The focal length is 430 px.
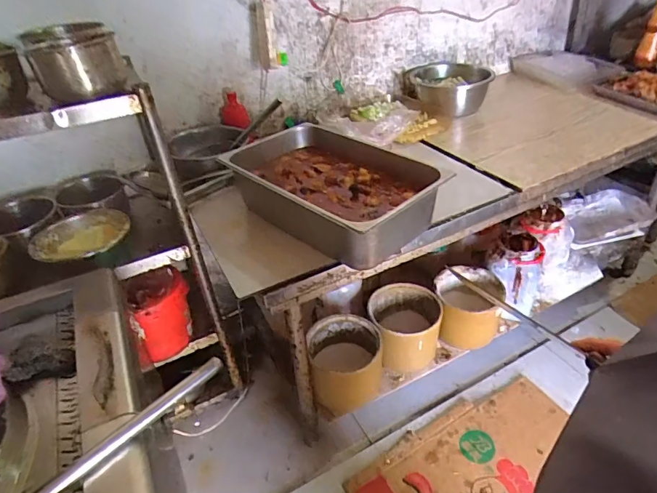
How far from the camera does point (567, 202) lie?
1.785 m

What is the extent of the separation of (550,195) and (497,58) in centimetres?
96.7

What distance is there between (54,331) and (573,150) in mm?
1478

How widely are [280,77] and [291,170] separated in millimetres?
450

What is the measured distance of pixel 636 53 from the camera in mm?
1703

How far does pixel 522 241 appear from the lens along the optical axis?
1463 millimetres

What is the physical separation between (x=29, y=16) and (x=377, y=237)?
100.7 cm

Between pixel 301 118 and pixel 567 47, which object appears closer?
pixel 301 118

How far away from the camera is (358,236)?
852 millimetres

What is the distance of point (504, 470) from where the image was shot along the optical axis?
1.291 m

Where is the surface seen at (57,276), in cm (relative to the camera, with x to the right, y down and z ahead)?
(-61.7, 6.9, 101.3)

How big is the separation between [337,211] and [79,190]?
2.578 ft

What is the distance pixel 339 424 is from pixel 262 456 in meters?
0.260

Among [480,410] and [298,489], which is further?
[480,410]

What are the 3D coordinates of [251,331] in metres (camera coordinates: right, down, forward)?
(-0.307, 0.342, 1.752)

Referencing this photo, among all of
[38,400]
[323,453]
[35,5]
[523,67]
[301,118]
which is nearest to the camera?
[38,400]

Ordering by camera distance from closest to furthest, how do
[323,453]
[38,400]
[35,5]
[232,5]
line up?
[38,400] < [35,5] < [232,5] < [323,453]

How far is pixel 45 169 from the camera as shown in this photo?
4.348 ft

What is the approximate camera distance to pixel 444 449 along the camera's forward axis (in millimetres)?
1356

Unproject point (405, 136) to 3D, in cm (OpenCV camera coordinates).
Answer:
(25.7, -36.6, 143.5)

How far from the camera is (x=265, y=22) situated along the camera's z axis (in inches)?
50.52

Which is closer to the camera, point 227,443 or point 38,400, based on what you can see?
point 38,400

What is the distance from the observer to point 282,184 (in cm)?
108.2
